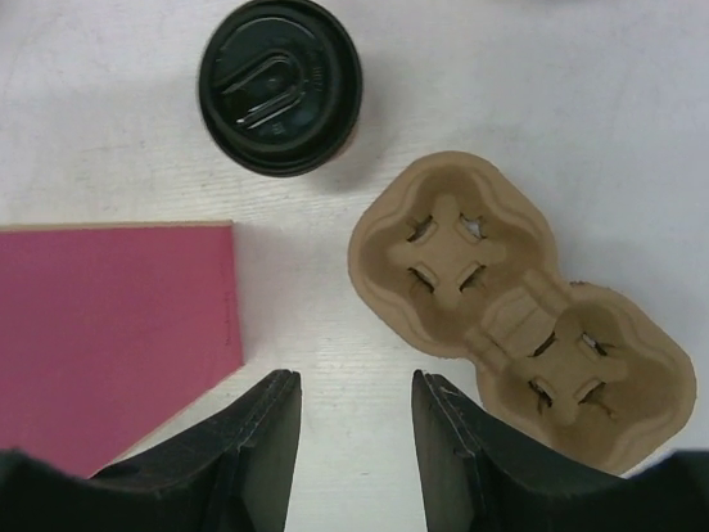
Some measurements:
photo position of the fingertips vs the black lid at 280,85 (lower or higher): lower
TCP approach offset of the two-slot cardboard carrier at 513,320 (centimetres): 9.2
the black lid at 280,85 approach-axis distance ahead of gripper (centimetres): 15.7
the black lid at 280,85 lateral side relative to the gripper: left
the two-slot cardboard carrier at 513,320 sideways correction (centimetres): 9.2 right
